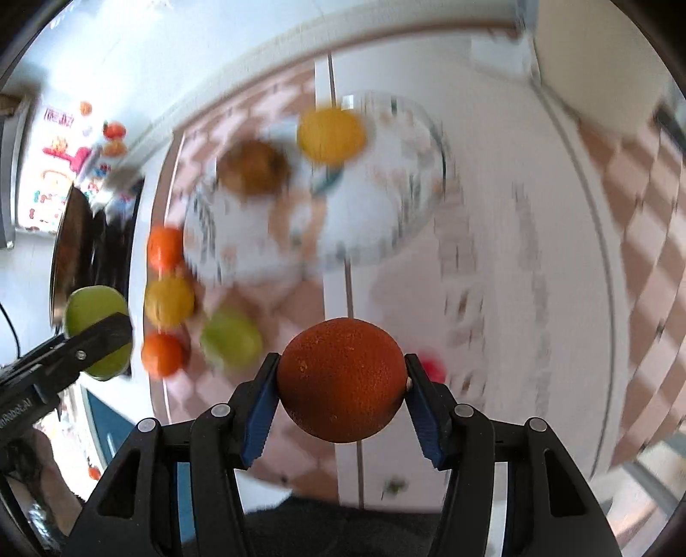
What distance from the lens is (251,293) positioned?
0.24 m

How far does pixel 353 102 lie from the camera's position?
0.742 ft

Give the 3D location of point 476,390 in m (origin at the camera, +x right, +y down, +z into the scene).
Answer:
(0.098, 0.073, 0.166)

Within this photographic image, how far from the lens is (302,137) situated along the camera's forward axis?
18.1 centimetres

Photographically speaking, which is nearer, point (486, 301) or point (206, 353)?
point (486, 301)

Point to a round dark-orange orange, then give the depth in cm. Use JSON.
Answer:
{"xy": [341, 379], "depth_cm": 8.7}

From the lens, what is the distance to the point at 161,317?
8.97 inches

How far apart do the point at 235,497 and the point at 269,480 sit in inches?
9.45

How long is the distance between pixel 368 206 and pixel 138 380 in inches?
17.54

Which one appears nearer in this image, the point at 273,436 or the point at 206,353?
the point at 206,353

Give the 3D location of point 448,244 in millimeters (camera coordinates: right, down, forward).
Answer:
(79, -35, 184)

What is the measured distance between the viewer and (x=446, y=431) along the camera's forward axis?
2.62 inches

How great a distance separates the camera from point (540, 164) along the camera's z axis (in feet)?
0.52

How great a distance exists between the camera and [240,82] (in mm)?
296

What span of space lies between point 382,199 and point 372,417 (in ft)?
0.53

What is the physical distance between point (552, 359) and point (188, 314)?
13.42 inches

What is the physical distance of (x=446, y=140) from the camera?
0.19 metres

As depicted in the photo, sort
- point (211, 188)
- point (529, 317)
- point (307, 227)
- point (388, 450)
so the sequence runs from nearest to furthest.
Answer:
point (529, 317) → point (388, 450) → point (307, 227) → point (211, 188)
